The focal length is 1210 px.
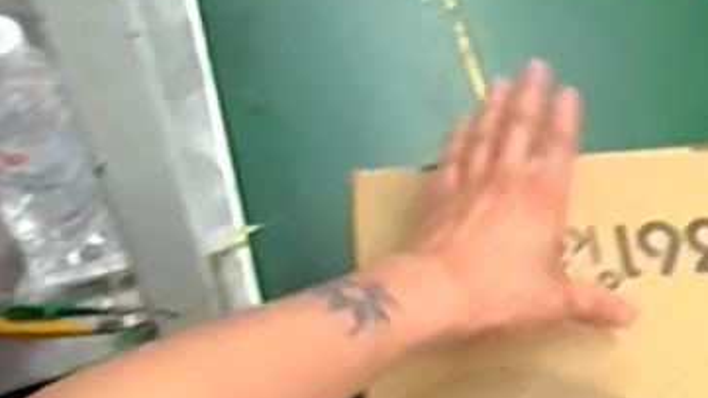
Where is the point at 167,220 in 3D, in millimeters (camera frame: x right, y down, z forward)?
(-98, 11, 634)

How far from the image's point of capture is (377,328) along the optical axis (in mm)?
519

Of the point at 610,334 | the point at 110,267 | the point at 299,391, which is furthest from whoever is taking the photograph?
the point at 110,267

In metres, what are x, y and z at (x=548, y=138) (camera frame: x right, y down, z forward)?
(0.102, -0.032, 0.639)

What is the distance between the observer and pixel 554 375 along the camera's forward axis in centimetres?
66.2

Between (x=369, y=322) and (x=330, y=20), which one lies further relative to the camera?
(x=330, y=20)

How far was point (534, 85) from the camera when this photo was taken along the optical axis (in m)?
0.659

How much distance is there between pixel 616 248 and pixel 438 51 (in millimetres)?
269

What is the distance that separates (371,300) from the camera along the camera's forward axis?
1.736 ft

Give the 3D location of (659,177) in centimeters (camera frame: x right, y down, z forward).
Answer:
(18.0, -1.3, 71.2)

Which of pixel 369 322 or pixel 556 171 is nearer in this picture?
pixel 369 322

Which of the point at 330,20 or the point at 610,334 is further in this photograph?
the point at 330,20

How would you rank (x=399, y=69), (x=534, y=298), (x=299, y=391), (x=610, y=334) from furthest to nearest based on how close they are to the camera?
(x=399, y=69)
(x=610, y=334)
(x=534, y=298)
(x=299, y=391)

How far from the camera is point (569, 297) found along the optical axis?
611 mm

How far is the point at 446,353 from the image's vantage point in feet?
2.218

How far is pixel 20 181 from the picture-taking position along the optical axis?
2.256 feet

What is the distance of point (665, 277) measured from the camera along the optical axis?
0.687 meters

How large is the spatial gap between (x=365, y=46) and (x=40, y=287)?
308 mm

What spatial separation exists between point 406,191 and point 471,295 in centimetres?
15.4

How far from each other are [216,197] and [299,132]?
0.093m

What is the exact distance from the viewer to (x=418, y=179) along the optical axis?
71.7cm

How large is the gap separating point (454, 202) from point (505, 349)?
0.337ft
